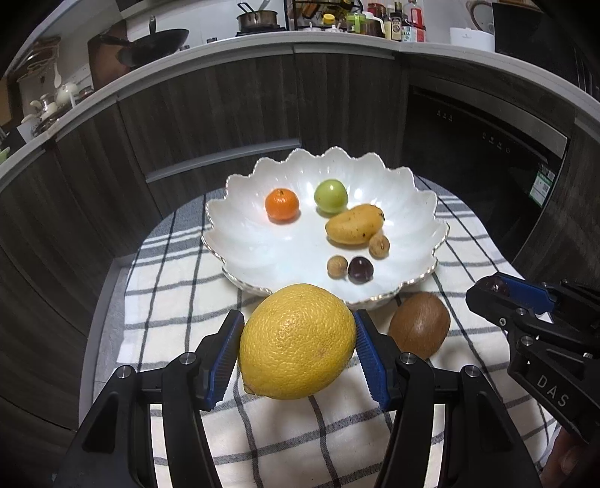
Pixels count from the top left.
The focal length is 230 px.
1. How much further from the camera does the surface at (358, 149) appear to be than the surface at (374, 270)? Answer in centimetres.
~54.2 cm
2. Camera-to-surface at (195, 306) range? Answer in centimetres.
~24.5 cm
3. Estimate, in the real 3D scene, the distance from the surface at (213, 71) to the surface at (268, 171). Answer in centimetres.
~49.8 cm
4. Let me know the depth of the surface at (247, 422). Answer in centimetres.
~15.8 cm
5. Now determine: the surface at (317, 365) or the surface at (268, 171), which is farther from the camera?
The surface at (268, 171)
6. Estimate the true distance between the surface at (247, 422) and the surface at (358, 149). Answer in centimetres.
~88.5 cm
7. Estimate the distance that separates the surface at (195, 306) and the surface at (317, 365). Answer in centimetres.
~20.4 cm
